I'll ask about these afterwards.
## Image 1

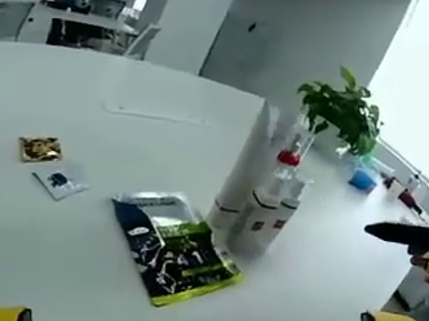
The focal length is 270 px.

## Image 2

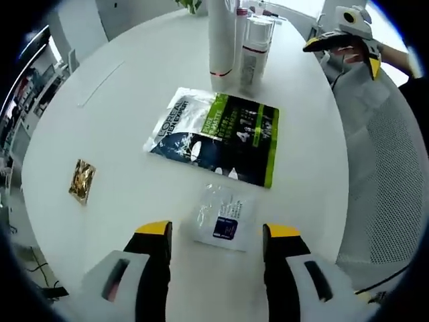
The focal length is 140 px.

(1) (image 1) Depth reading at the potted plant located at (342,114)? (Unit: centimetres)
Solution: The estimated depth of the potted plant located at (342,114) from the camera is 99 cm.
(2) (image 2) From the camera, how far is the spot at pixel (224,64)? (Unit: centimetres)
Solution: The z-distance from the camera to the spot at pixel (224,64) is 16 cm.
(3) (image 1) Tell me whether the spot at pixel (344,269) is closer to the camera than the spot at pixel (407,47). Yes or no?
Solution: Yes
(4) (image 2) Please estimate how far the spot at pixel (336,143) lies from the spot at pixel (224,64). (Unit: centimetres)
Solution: The spot at pixel (336,143) and the spot at pixel (224,64) sit about 22 cm from each other.
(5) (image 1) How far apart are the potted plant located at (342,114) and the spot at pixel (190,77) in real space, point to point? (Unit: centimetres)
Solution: The Euclidean distance from the potted plant located at (342,114) to the spot at pixel (190,77) measures 66 cm.
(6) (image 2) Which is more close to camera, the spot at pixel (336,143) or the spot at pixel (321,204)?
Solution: In the comparison between the spot at pixel (336,143) and the spot at pixel (321,204), the closer to the camera is the spot at pixel (321,204).
